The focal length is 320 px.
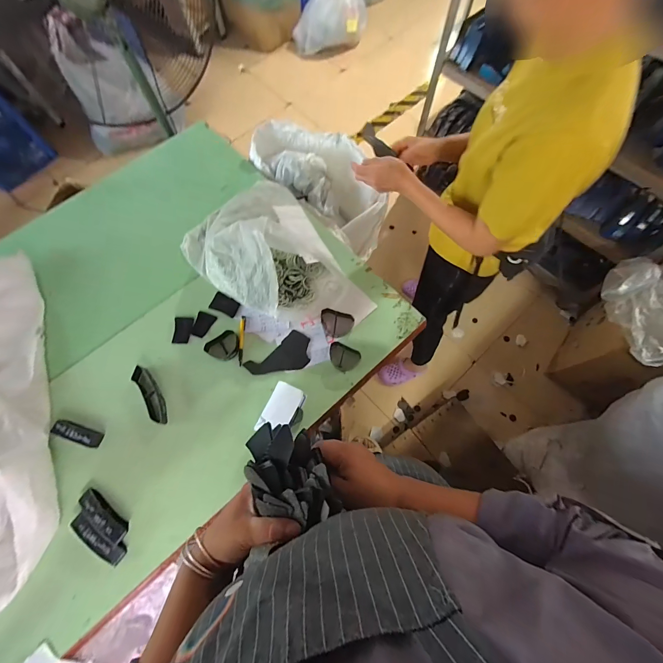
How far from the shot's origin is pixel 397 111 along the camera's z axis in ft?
7.115

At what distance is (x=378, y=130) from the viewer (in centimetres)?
221.9

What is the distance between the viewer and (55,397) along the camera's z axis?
810 millimetres

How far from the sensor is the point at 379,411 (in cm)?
150.8

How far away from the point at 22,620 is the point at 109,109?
231.6 cm

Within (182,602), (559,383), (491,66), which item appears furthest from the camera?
(559,383)

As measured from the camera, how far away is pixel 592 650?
0.534 ft

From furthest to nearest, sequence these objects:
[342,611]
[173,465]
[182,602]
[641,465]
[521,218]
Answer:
1. [641,465]
2. [173,465]
3. [521,218]
4. [182,602]
5. [342,611]

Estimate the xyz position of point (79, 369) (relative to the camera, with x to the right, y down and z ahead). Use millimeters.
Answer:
(-671, 101, 848)

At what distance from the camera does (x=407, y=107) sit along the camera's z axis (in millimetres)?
2146

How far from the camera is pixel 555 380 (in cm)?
143.8

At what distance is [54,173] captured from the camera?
194.1 centimetres

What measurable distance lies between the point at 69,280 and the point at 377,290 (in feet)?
2.911

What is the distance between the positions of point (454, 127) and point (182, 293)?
4.580 feet

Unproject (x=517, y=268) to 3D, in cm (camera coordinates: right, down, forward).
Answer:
(46.5, -15.9, 79.9)

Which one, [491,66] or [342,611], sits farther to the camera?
[491,66]

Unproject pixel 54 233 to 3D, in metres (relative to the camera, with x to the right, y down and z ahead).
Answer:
(-0.819, -0.290, 0.936)

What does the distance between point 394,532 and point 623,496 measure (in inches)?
41.53

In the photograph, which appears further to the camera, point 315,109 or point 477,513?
point 315,109

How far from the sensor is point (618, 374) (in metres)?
1.136

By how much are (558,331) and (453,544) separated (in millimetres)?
1717

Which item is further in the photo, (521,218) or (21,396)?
(21,396)

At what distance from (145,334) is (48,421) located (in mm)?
293
